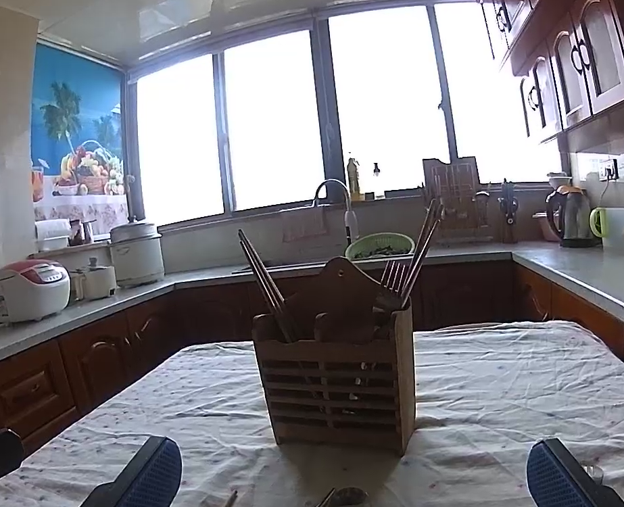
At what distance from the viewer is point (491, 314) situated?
146.7 cm

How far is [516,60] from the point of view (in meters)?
1.667

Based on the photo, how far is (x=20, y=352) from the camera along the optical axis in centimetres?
95.8

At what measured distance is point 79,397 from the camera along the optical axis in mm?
1157

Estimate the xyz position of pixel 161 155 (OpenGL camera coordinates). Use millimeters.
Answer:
(-999, 672, -2610)

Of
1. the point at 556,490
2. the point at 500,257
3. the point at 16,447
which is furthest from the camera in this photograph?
the point at 500,257

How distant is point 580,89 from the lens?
115.9cm

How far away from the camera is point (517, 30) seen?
1.387m

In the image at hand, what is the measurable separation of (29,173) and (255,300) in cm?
128.0

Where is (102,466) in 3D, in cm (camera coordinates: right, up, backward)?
(-24.4, -22.7, -38.2)

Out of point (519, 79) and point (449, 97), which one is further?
point (449, 97)

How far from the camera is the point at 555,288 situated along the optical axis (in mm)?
952

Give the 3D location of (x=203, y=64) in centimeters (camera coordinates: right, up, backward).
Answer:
(-72.7, 125.9, -248.8)

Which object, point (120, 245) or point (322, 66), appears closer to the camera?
point (120, 245)

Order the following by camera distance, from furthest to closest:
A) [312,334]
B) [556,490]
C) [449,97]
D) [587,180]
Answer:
[449,97], [587,180], [312,334], [556,490]

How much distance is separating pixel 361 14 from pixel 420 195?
4.045 feet

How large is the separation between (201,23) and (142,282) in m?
1.625

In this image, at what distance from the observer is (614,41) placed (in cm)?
82.7

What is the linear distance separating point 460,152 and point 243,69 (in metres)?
1.413

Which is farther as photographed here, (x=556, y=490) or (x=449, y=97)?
(x=449, y=97)

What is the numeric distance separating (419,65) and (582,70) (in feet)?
4.033

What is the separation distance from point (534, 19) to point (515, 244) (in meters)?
0.968

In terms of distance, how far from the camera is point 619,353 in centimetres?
57.7
